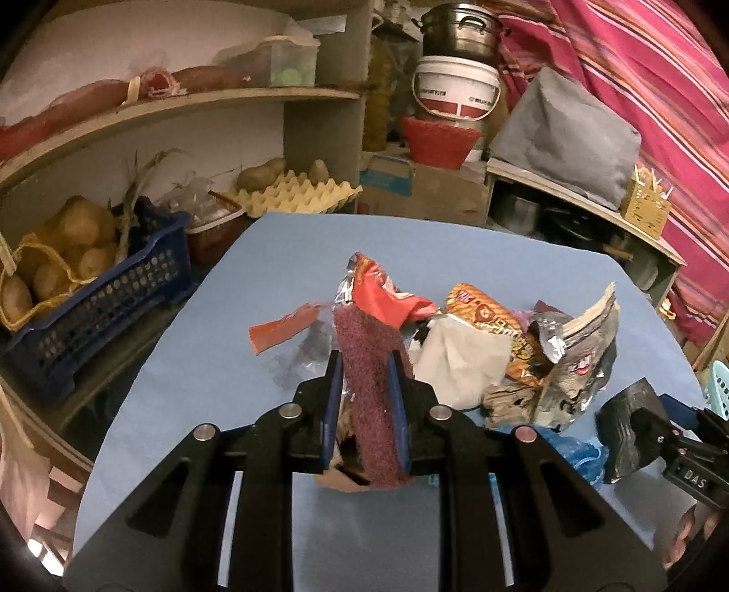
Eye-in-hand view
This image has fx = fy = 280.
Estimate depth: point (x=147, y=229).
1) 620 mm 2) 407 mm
2
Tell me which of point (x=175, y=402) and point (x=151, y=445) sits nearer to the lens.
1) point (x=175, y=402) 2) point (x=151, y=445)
2
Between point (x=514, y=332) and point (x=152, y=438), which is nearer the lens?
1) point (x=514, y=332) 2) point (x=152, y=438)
2
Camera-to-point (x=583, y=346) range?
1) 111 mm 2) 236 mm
1
